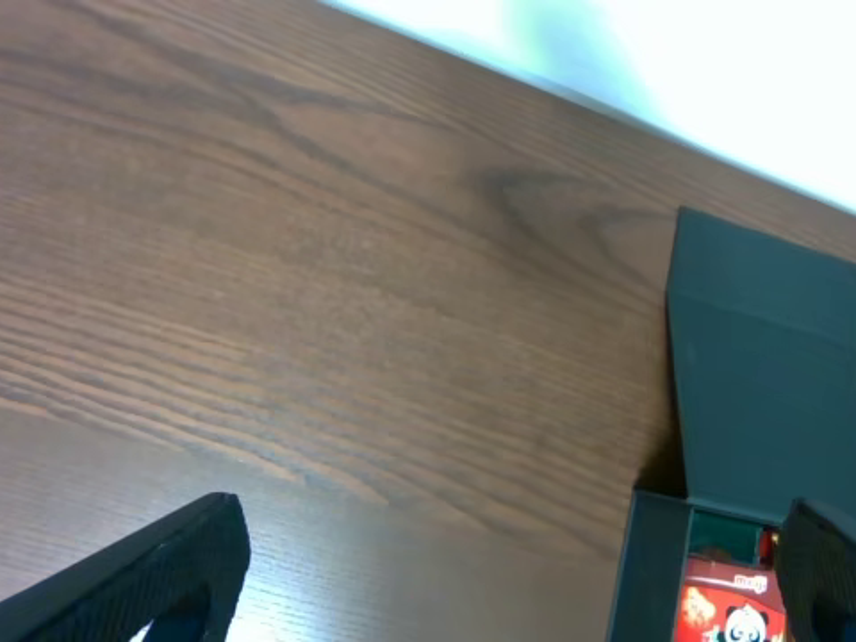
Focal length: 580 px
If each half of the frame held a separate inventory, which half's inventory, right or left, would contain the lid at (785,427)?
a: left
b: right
b
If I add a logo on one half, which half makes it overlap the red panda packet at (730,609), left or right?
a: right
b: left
a
